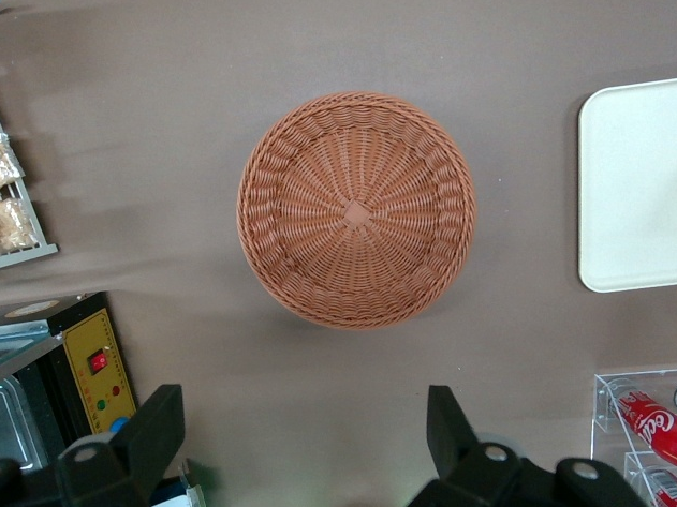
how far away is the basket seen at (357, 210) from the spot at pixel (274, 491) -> Approximately 18.8 inches.
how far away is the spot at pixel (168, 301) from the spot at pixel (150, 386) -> Approximately 5.7 inches.
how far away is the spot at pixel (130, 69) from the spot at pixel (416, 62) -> Approximately 14.6 inches.
